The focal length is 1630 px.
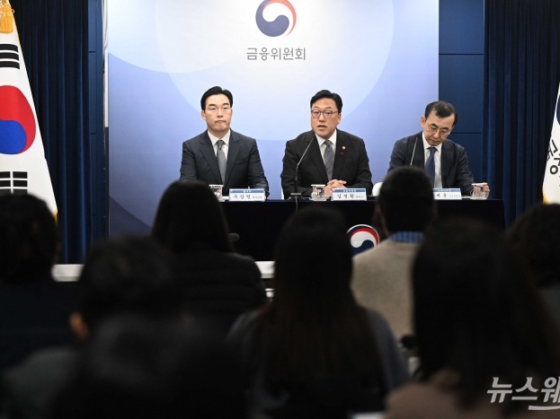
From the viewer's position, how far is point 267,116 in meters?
12.5

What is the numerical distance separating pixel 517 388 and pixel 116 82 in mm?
10078

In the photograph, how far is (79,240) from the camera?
12.4 m

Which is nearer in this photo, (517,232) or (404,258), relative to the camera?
(517,232)

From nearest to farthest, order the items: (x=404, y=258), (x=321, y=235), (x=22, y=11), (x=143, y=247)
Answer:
(x=143, y=247), (x=321, y=235), (x=404, y=258), (x=22, y=11)

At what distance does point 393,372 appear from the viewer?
3.47m

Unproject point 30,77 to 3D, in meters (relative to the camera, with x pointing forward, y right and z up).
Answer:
(12.21, -1.87, 0.99)

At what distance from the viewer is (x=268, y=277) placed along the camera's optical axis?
7196 millimetres

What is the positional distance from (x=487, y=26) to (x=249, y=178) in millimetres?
2713

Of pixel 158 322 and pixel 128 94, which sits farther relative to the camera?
pixel 128 94

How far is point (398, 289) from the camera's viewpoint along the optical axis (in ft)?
15.0

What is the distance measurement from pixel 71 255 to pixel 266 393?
366 inches

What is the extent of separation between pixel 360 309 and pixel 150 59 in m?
9.02

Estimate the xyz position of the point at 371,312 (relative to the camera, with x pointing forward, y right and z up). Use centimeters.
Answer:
(350, 20, -22)

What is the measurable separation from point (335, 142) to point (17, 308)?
767 centimetres

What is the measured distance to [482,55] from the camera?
13507 millimetres

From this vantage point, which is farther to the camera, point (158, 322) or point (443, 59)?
point (443, 59)

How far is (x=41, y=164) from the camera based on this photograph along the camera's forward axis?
11.3 meters

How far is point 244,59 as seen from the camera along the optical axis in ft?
40.6

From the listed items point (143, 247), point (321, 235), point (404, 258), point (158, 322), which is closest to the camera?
point (158, 322)

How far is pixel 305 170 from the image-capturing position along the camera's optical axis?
1078 cm

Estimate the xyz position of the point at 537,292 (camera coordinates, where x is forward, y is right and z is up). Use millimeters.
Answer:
(2336, 368, -120)

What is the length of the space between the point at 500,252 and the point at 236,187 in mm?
8788
